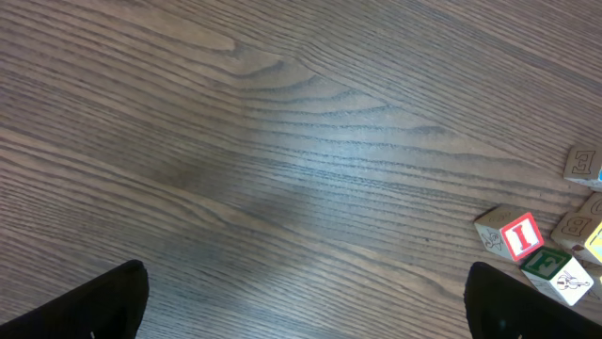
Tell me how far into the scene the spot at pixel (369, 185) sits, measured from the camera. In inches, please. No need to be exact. 10 in
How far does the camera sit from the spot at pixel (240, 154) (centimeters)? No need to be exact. 24 cm
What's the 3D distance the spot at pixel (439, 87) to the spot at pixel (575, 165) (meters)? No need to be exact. 0.14 m
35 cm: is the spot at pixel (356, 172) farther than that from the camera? Nope
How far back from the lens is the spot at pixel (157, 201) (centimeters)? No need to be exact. 23 cm
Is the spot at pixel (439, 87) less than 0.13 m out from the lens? Nope
